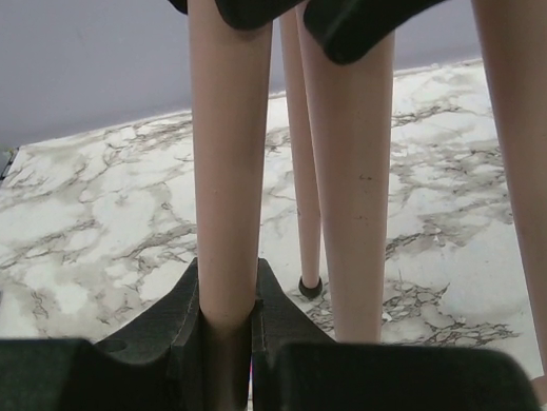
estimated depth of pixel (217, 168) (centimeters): 8
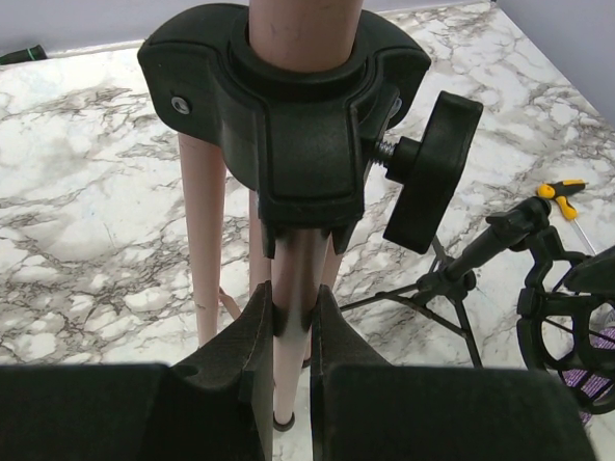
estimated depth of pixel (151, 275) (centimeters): 39
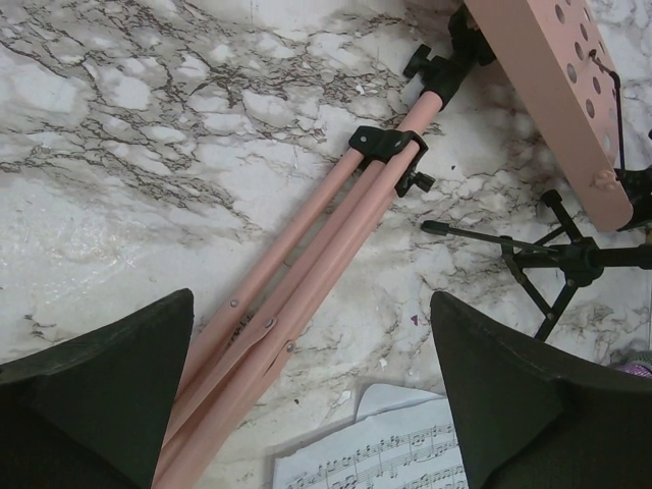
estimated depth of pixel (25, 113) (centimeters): 22
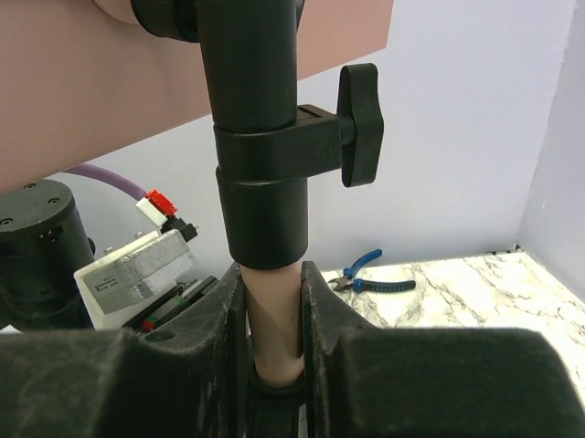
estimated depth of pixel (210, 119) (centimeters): 59
